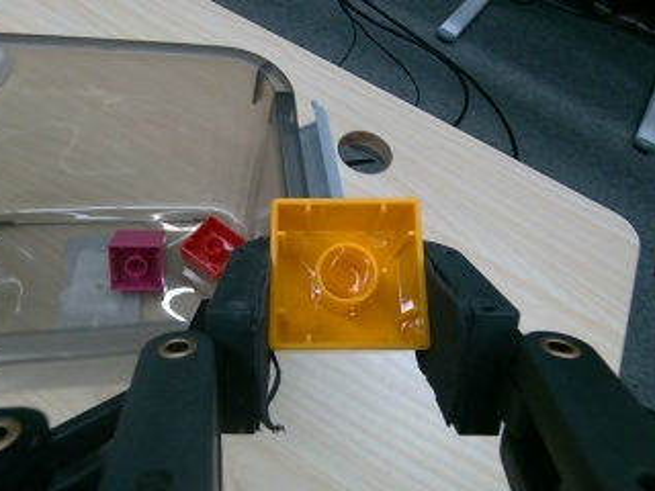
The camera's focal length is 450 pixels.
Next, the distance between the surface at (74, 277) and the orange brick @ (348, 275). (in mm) approx. 258mm
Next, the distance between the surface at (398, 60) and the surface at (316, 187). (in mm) approx. 1455mm
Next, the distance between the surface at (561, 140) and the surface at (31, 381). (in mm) approx. 1594mm
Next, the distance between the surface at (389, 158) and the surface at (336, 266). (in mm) approx. 324mm
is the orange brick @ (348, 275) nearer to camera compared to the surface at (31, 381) yes
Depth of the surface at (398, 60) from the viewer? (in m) approx. 1.514m
